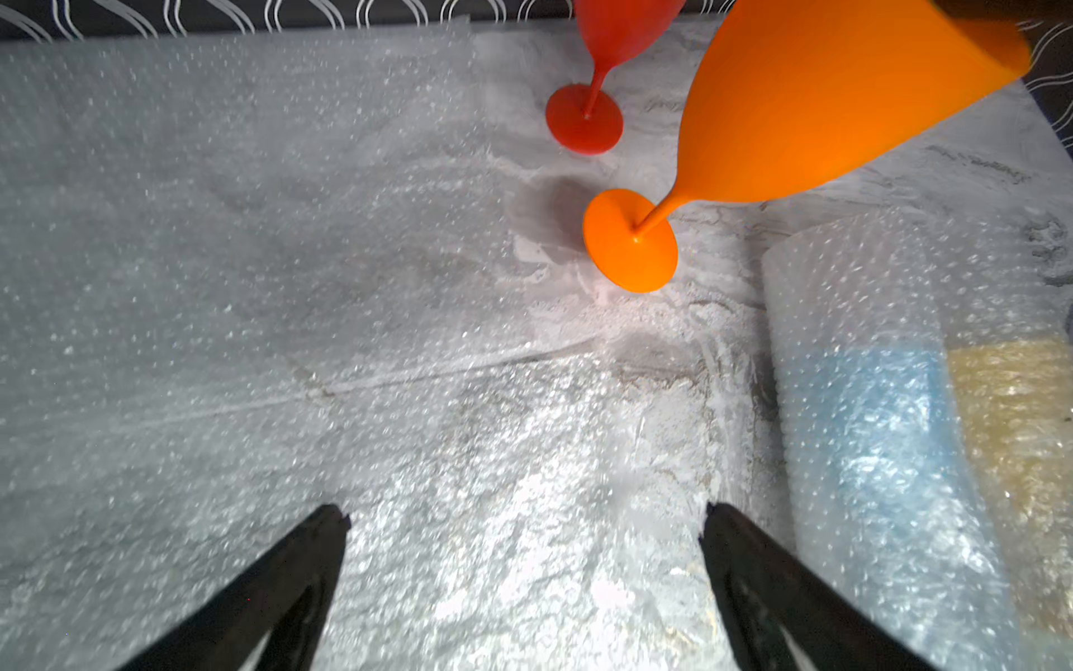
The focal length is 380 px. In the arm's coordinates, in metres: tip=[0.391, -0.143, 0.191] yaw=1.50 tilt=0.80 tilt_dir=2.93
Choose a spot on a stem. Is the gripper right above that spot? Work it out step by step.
Stem: at (601, 71)
Going straight down, the gripper lands at: (492, 483)
Offset right in the picture ≈ 0.076 m
Offset up in the picture ≈ 0.287 m
Picture right, in the arm's axes = (cos(yaw), sin(yaw)) = (cos(1.50), sin(1.50)) = (0.071, 0.997)
Picture up, in the arm's axes = (-sin(yaw), cos(yaw)) = (-0.997, 0.071)
Move = offset right × picture right + offset up × picture up = 0.076 × (0.071, 0.997) + 0.287 × (-0.997, 0.071) = (-0.281, 0.096) m
Target = tip + move = (0.391, -0.143) + (-0.281, 0.096) = (0.110, -0.047) m
Length of the move = √((-0.281)² + 0.096²) = 0.297 m
Lined up (within 0.02 m)? 0.297 ≥ 0.02, so no
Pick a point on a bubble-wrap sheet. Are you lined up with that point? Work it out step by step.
Bubble-wrap sheet: at (896, 534)
Going straight down, the gripper lands at: (492, 483)
Offset right in the picture ≈ 0.228 m
Offset up in the picture ≈ -0.025 m
Picture right, in the arm's axes = (cos(yaw), sin(yaw)) = (cos(1.50), sin(1.50)) = (0.071, 0.997)
Picture up, in the arm's axes = (-sin(yaw), cos(yaw)) = (-0.997, 0.071)
Move = offset right × picture right + offset up × picture up = 0.228 × (0.071, 0.997) + (-0.025) × (-0.997, 0.071) = (0.041, 0.226) m
Target = tip + move = (0.391, -0.143) + (0.041, 0.226) = (0.432, 0.083) m
Length of the move = √(0.041² + 0.226²) = 0.230 m
Lined up (within 0.02 m)? 0.230 ≥ 0.02, so no
